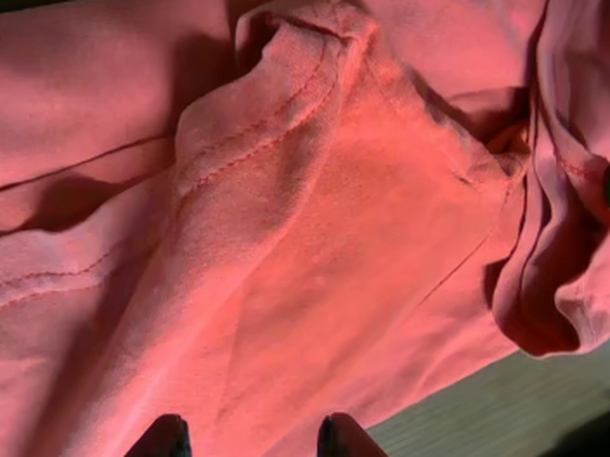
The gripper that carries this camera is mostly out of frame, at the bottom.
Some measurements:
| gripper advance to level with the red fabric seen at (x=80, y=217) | 7 centimeters |
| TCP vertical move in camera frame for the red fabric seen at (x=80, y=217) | up |
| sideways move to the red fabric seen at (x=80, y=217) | left by 5 centimeters |
